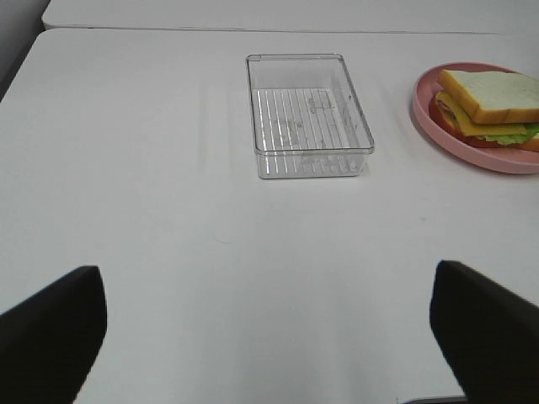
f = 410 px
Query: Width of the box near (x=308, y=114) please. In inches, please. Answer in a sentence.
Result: The box near (x=308, y=114) has a width of 5.8 inches.
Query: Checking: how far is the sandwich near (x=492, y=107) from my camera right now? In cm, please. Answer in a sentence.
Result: The distance between the lens and the sandwich near (x=492, y=107) is 49.4 centimetres.
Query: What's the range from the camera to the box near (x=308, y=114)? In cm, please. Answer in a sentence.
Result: Looking through the camera, the box near (x=308, y=114) is about 56.1 centimetres away.
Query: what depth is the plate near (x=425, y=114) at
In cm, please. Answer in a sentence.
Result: The camera is separated from the plate near (x=425, y=114) by 53.2 centimetres.
